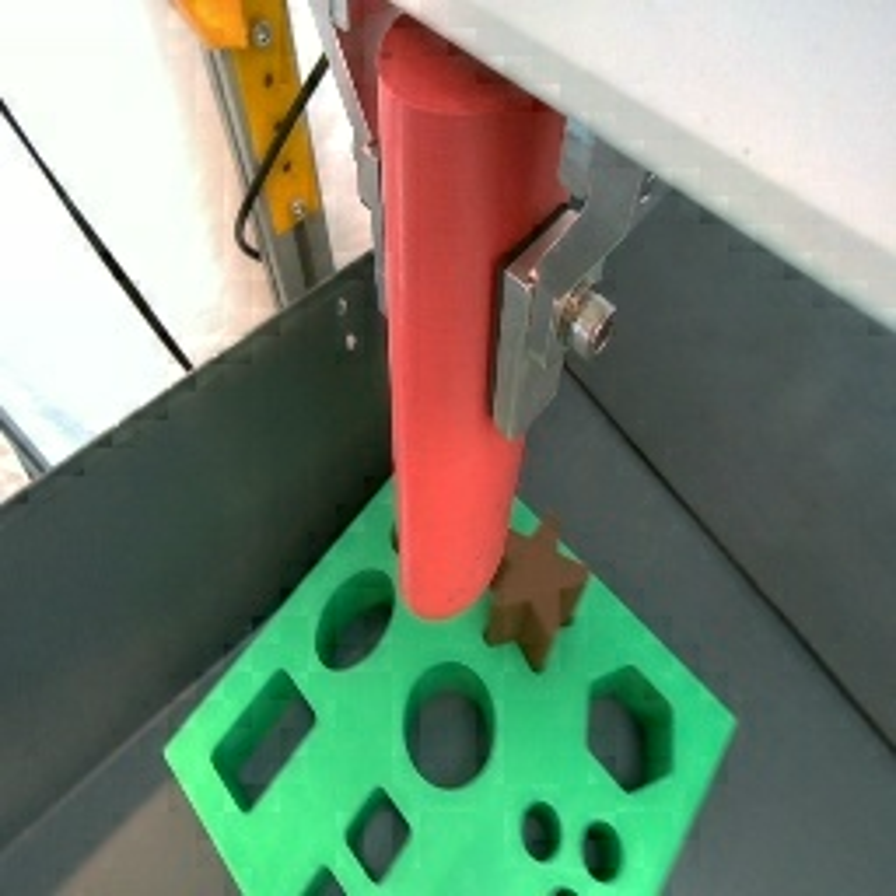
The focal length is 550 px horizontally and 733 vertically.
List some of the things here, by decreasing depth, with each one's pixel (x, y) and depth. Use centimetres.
- green shape sorting board: [358, 743], 30.3 cm
- brown star block: [537, 589], 28.7 cm

